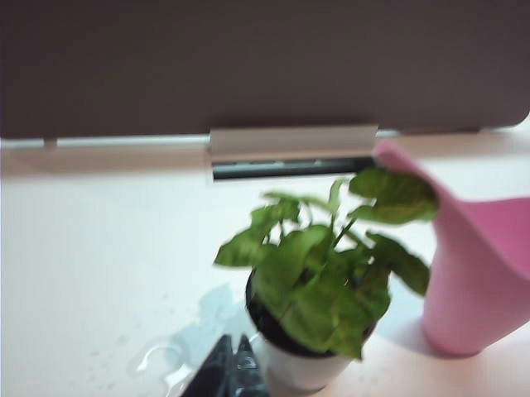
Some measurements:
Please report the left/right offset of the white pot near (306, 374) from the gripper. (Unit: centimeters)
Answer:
Right 4.3 centimeters
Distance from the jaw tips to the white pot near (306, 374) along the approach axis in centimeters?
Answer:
18.6 centimeters
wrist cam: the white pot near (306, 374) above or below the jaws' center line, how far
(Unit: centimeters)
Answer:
Down 26.3 centimeters
